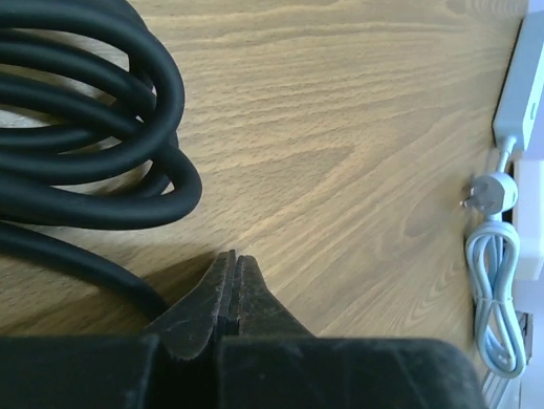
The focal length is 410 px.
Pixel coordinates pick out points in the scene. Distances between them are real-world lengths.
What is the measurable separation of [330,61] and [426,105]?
12.1cm

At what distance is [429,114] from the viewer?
29.3 cm

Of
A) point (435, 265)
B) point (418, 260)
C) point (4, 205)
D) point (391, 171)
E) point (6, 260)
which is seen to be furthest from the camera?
point (435, 265)

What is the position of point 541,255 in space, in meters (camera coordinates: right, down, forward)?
(0.279, 0.053, 0.434)

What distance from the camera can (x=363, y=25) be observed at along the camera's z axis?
21.5 centimetres

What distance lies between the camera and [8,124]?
0.093m

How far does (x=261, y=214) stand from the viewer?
166mm

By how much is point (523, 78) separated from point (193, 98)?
0.419 m

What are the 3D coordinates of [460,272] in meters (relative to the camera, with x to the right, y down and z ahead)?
(0.174, 0.063, 0.384)

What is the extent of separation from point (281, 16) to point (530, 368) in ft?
2.393

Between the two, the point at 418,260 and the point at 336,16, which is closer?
the point at 336,16

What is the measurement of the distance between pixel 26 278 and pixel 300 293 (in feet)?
0.395

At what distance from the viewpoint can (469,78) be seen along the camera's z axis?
0.354 metres

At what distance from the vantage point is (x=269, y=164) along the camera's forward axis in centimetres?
16.7

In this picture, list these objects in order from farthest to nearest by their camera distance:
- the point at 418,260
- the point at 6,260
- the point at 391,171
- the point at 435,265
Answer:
1. the point at 435,265
2. the point at 418,260
3. the point at 391,171
4. the point at 6,260

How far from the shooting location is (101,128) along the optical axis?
0.334 feet

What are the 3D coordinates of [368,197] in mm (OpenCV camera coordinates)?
(54, -4, 233)

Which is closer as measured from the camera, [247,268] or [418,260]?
[247,268]

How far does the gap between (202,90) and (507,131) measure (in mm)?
379

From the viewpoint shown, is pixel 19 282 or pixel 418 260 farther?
pixel 418 260

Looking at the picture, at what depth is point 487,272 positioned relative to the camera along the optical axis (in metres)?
0.397

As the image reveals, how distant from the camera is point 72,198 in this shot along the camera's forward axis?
0.081 m

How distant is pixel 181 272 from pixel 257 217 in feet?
0.132
